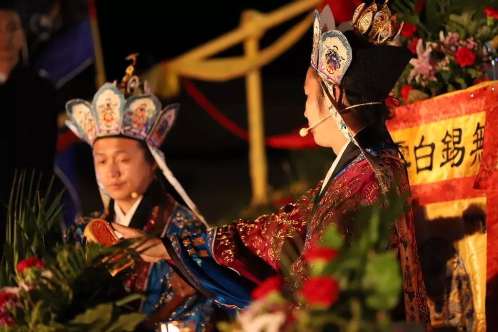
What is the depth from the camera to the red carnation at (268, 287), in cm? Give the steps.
Opposite edges: (251, 294), (282, 280)
Actual size parallel to the image plane: about 6.7 cm
Size in the image = sqrt((282 - 251)^2 + (294 - 280)^2) = 34 px
Focal length: about 1640 px
Depth = focal length * actual size / size in the image = 1640 * 6.7 / 34 = 323.2 cm
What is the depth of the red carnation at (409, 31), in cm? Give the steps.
Opposite edges: (411, 22), (406, 38)
Actual size parallel to the image plane: about 6.0 cm
Size in the image = sqrt((411 - 406)^2 + (38 - 22)^2) = 17 px
Depth = focal length * actual size / size in the image = 1640 * 6.0 / 17 = 578.8 cm
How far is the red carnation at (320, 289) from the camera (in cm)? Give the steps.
Opposite edges: (301, 291), (339, 291)
Actual size parallel to the image plane: about 7.1 cm
Size in the image = 339 - 301 = 38 px
Depth = focal length * actual size / size in the image = 1640 * 7.1 / 38 = 306.4 cm
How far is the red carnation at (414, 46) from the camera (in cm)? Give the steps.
Opposite edges: (417, 37), (413, 54)
Actual size parallel to the image plane: about 6.2 cm
Size in the image = sqrt((417 - 413)^2 + (54 - 37)^2) = 17 px
Depth = focal length * actual size / size in the image = 1640 * 6.2 / 17 = 598.1 cm
